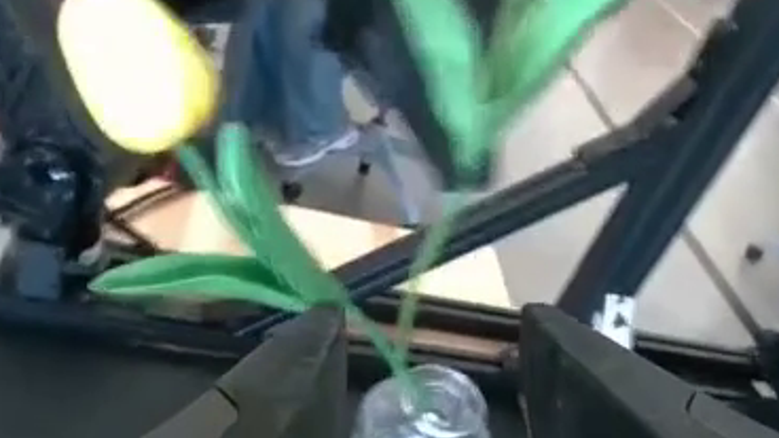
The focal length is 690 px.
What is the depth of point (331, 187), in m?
2.263
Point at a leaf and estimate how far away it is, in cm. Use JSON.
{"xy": [212, 276], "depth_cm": 22.0}
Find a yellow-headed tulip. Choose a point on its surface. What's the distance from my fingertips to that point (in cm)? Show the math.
Where the fingertips would meet: at (442, 339), depth ≈ 11.0 cm
Yellow-headed tulip: at (136, 58), depth ≈ 19.2 cm
Ahead = object depth - fingertip depth = 19.2 - 11.0 = 8.2 cm
Right of the fingertips ≈ -7.8 cm
Down from the fingertips ≈ -6.4 cm
Distance = √(ahead² + right² + down²) = √(8.2² + (-7.8)² + (-6.4)²) = 13.0 cm
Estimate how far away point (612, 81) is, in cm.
369.8
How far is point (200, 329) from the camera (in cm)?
45.5
